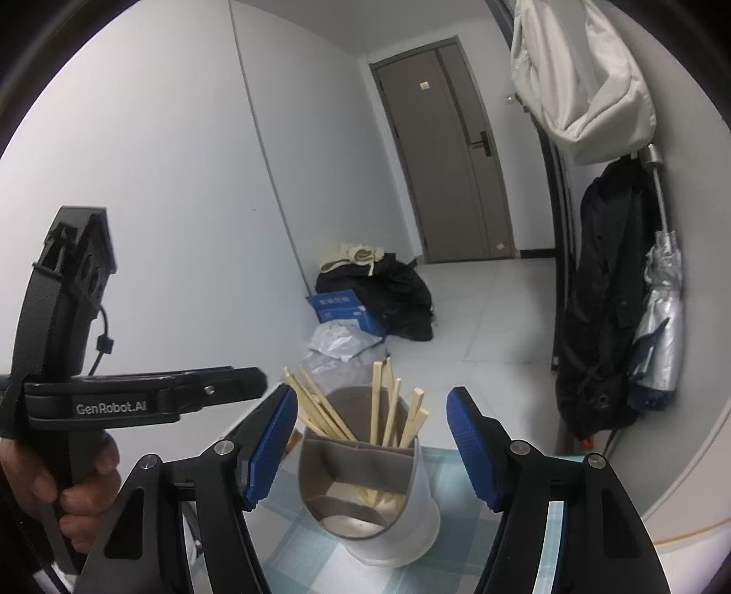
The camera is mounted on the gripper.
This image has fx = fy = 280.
* **Euclidean the teal checked cloth at pixel <293, 516>–point <382, 335>:** 1.20 m
* **distance from point <468, 244> to point <344, 400>:** 2.40 m
* **relative depth point <382, 335> wrt the teal checked cloth at pixel <293, 516>:** 1.17 m
* **viewer distance to point <413, 173>:** 2.27 m
* **point <344, 400> camera depth:** 0.25 m
